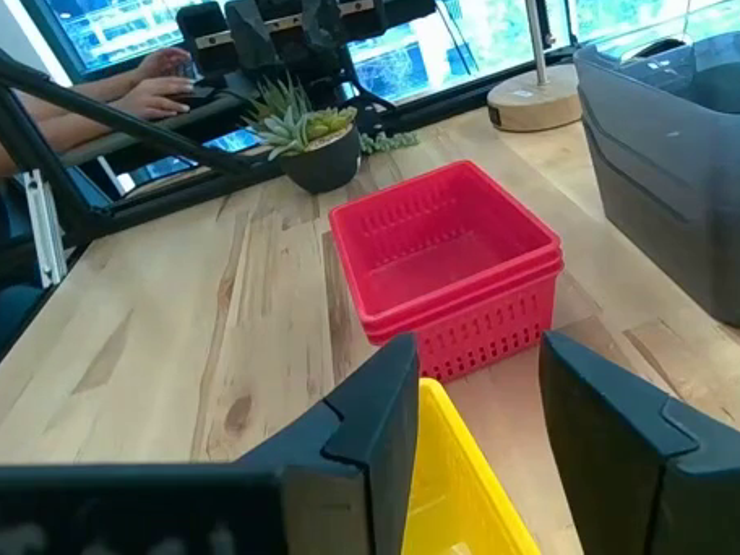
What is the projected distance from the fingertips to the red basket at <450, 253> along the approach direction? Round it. 30 cm
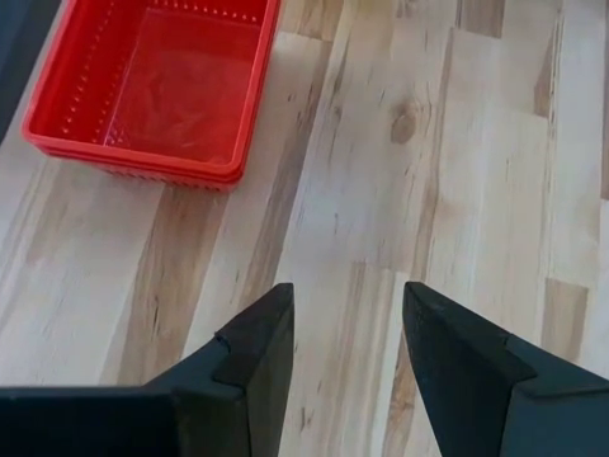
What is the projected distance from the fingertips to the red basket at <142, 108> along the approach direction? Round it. 20 cm
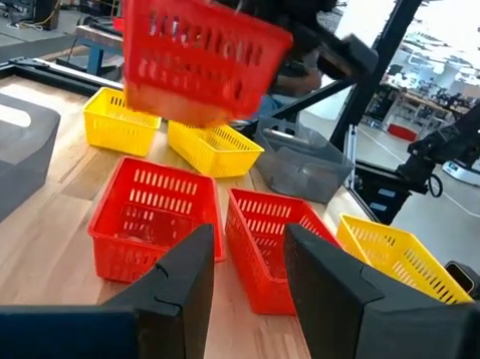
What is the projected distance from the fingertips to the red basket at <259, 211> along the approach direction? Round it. 28 cm
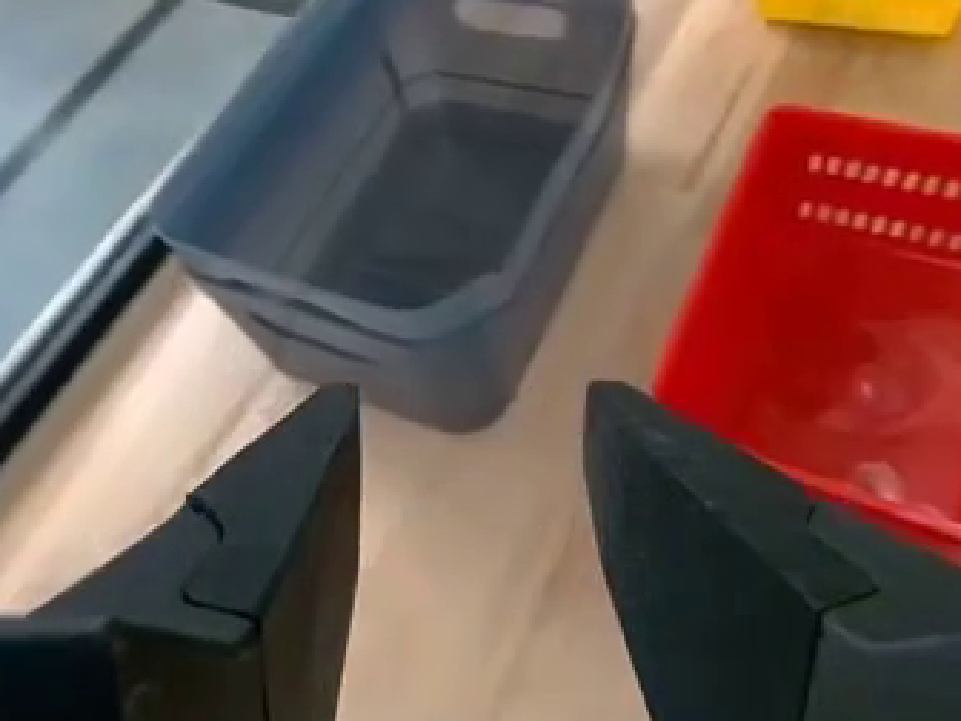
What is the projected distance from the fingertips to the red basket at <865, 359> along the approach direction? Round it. 23 cm
